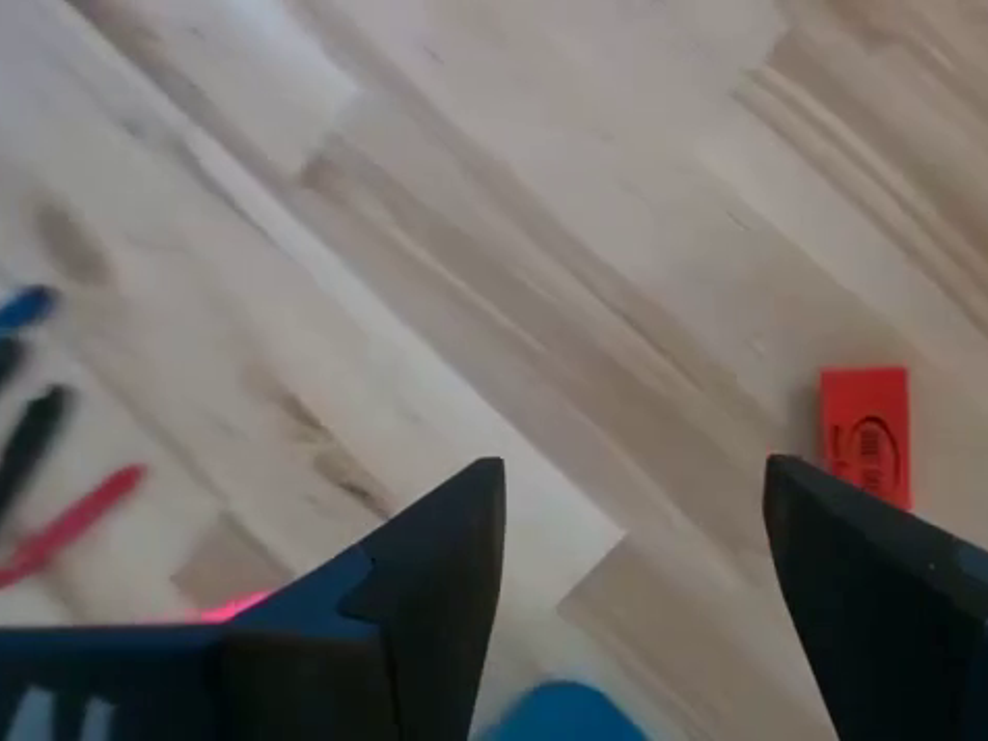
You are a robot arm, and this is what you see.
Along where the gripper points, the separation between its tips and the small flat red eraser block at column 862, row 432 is 5.4 centimetres.
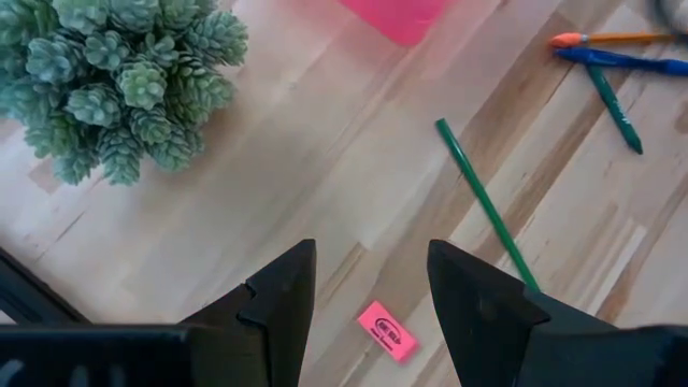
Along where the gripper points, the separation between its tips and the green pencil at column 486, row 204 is 17.1 centimetres.
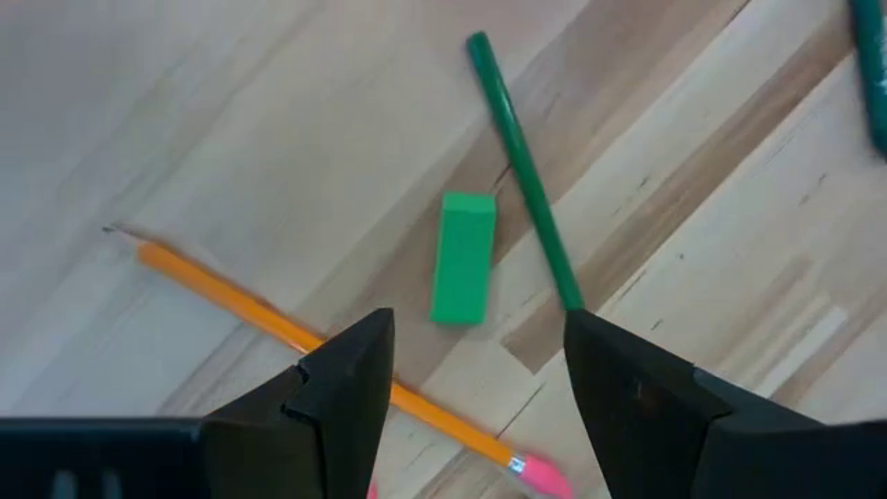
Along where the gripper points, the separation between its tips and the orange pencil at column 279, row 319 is 5.2 centimetres.
